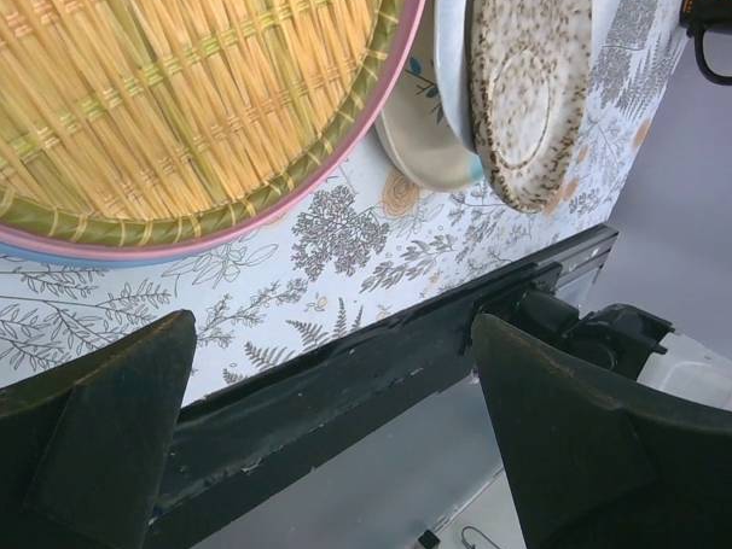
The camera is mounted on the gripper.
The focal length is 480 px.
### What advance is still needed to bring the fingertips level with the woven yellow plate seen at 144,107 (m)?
0.057

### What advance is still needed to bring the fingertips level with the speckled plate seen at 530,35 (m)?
0.178

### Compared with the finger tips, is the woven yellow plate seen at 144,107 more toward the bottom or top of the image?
top

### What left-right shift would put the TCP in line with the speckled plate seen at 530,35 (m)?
0.105 to the right

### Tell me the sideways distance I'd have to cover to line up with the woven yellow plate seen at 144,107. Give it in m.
0.062 to the left

